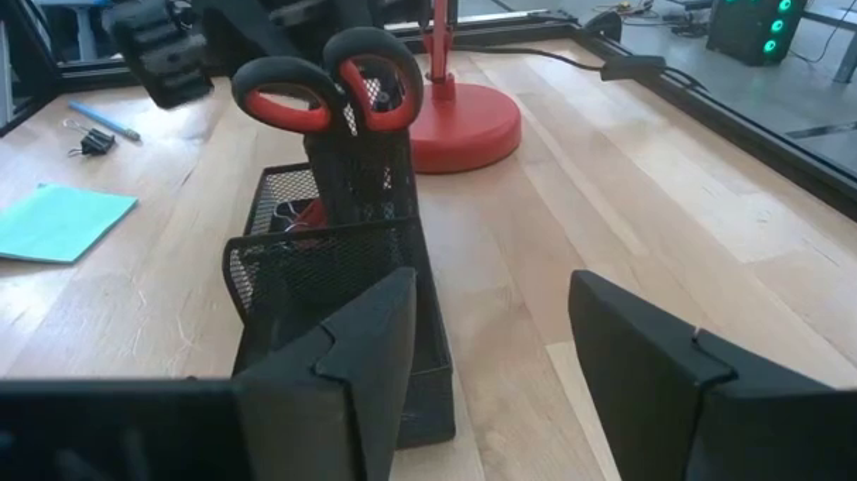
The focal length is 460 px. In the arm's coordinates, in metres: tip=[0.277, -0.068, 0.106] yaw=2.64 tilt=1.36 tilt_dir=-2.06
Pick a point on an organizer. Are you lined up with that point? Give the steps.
Organizer: pixel (297, 274)
Spot straight below the gripper: below the picture
Gap right in the picture ≈ -0.102 m
Gap up in the picture ≈ 0.121 m
Picture right, in the arm's axes = (cos(yaw), sin(yaw)) = (cos(2.64), sin(2.64)) = (-0.877, 0.481)
Picture up, in the arm's axes = (-sin(yaw), cos(yaw)) = (-0.481, -0.877)
Move = gap right × picture right + gap up × picture up = -0.102 × (-0.877, 0.481) + 0.121 × (-0.481, -0.877) = (0.031, -0.155) m
Goal = tip + move = (0.277, -0.068) + (0.031, -0.155) = (0.308, -0.223) m
Distance to move = √(0.031² + (-0.155)²) = 0.158 m
Lined up (within 0.02 m)? 0.158 ≥ 0.02, so no
